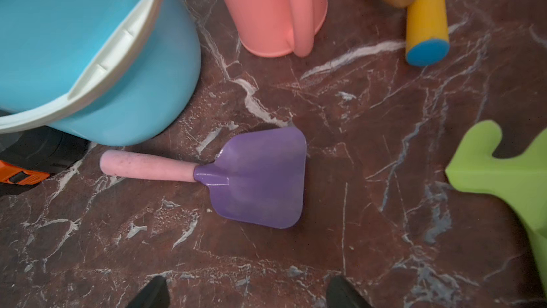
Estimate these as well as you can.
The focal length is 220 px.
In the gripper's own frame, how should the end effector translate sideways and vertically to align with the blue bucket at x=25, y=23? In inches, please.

4.6 in to the left; 3.8 in up

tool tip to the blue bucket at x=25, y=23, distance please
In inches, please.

~6.6 in

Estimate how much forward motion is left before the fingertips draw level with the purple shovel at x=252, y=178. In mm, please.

~99 mm

